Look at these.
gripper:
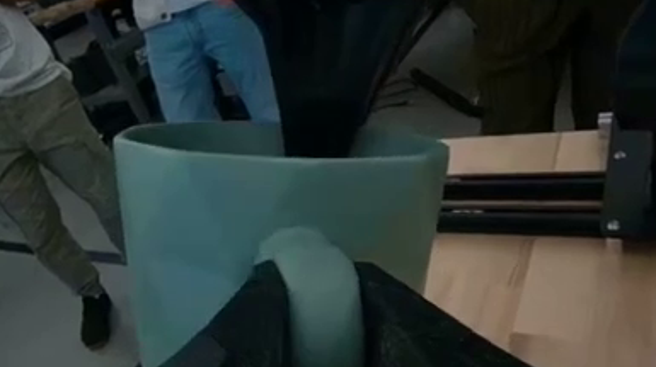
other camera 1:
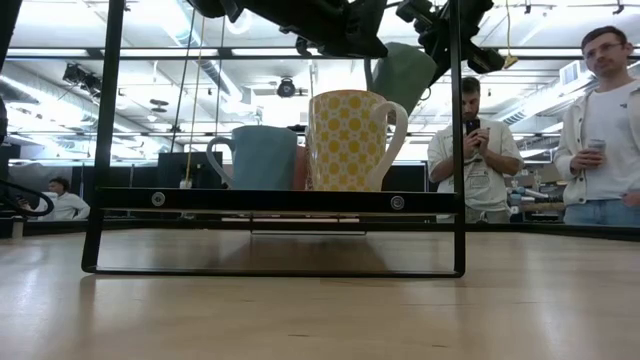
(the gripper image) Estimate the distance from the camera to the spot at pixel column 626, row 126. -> 44.3 cm
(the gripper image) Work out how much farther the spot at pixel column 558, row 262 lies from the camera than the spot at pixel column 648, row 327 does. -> 8.0 cm
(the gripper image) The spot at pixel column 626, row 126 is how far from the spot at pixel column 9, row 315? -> 261.3 cm
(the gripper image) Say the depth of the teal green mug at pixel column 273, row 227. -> 11.2 cm
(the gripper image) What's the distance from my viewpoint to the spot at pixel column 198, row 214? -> 11.4 cm
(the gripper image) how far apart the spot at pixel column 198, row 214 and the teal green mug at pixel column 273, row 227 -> 1.6 cm
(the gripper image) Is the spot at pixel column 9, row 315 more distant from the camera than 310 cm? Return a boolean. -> false
